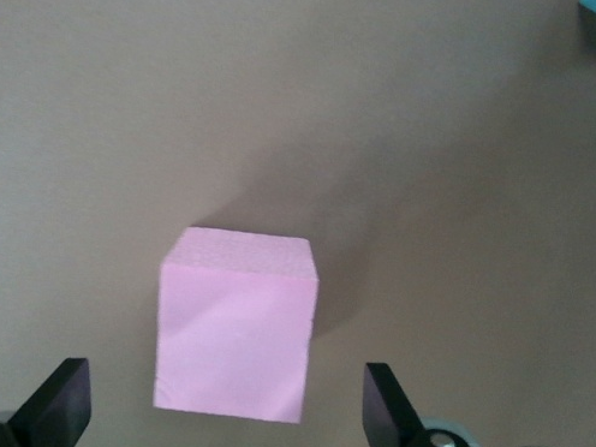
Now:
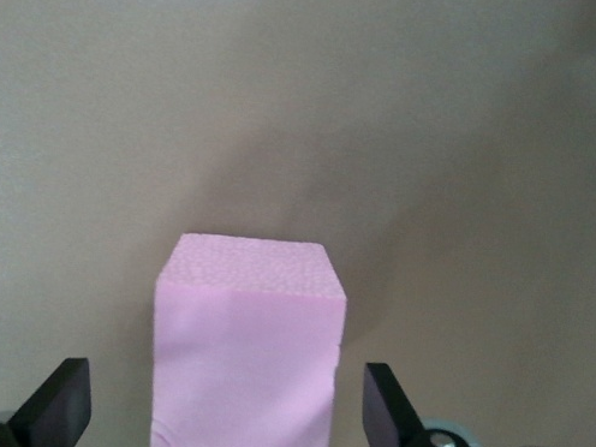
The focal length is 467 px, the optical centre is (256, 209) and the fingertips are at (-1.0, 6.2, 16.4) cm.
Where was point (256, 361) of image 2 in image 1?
[242, 331]
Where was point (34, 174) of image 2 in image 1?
[63, 173]
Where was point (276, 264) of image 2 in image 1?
[264, 253]
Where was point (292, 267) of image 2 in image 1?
[277, 255]
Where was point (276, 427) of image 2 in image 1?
[258, 385]
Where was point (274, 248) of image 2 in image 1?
[265, 240]
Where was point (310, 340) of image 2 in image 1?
[287, 314]
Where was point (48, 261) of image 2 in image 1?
[73, 247]
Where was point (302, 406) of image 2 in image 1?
[279, 369]
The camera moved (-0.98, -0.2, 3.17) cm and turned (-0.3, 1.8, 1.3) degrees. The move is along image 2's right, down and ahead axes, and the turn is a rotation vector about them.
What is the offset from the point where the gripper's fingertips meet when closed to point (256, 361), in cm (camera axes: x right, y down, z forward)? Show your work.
In image 1: (242, 331)
Lens distortion: small
Corrected for the turn = (242, 331) rotated by (0.3, -1.8, -1.3) degrees = (230, 329)
Disparity in y = 329 - 361 = -32 px
Pixels from centre = 329 - 209 = 120 px
Depth = (focal length * move down - pixels from centre * move ahead) / disparity = (467 * (-0.2) - 120 * 3.17) / (-32) = (-93.4 - 380.4) / (-32) = -473.8 / (-32) = 14.8 cm
Right of the camera = (x - centre x) * depth / focal length = (256 - 256) * 14.8 / 467 = 0.0 cm
Down from the camera = (y - centre y) * depth / focal length = (361 - 209) * 14.8 / 467 = 4.8 cm
From the fingertips = (right, down, depth) - fingertips = (0.0, 4.8, 14.8) - (-1.0, 6.2, 16.4) = (1.0, -1.4, -1.6) cm
Is that point where the fingertips would close? maybe
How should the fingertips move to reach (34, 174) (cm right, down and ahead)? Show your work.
In image 1: (63, 173)
Lens distortion: small
Corrected for the turn = (63, 173) rotated by (0.3, -1.8, -1.3) degrees = (45, 175)
Disparity in x = 45 - 34 = 11 px
Pixels from centre = 45 - 256 = -211 px
Depth = (focal length * move right - pixels from centre * move ahead) / disparity = (467 * (-0.98) - (-211) * 3.17) / 11 = (-457.66 - (-668.87)) / 11 = 211.21 / 11 = 19.2 cm
Right of the camera = (x - centre x) * depth / focal length = (34 - 256) * 19.2 / 467 = -9.1 cm
Down from the camera = (y - centre y) * depth / focal length = (174 - 209) * 19.2 / 467 = -1.4 cm
From the fingertips = (right, down, depth) - fingertips = (-9.1, -1.4, 19.2) - (-1.0, 6.2, 16.4) = (-8.1, -7.6, 2.8) cm
Is that point where the fingertips would close? no
